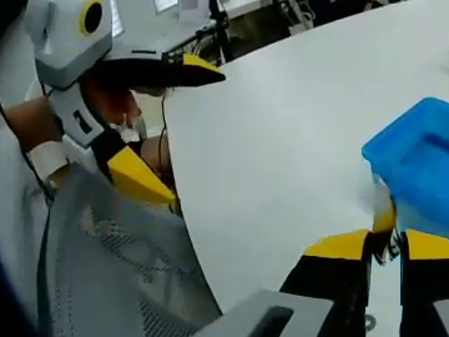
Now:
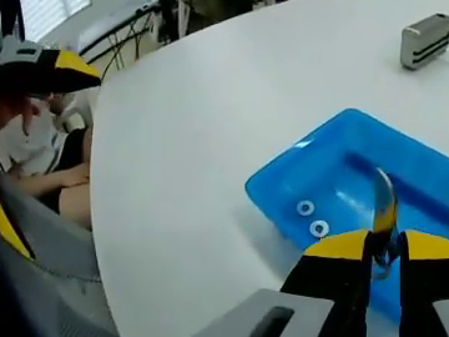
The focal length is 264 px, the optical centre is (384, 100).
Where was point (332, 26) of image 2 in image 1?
[385, 41]
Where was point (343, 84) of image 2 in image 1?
[408, 86]
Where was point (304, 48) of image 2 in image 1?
[366, 60]
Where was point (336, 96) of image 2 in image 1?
[404, 96]
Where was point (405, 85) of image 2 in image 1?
out of view
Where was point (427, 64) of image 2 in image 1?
out of view
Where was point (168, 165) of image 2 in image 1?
[263, 158]
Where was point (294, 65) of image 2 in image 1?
[362, 74]
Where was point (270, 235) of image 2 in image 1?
[371, 199]
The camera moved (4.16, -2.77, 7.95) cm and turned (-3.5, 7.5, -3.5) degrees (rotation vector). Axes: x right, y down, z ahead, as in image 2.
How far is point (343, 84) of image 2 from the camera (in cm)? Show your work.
In image 1: (408, 86)
Lens distortion: small
With the camera's turn undone = (408, 86) rotated by (3.5, -7.5, 3.5) degrees = (375, 70)
Shift in x = 375 - 343 = 32 px
Pixels from centre = 375 - 384 = -9 px
Depth = (focal length * move right - pixels from centre * move ahead) / shift = (264 * 4.16 - (-9) * 7.95) / 32 = (1098.24 - (-71.55)) / 32 = 1169.79 / 32 = 36.6 cm
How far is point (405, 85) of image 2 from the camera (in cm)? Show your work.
In image 1: out of view, so can't triangulate
Estimated depth ≈ 37.6 cm
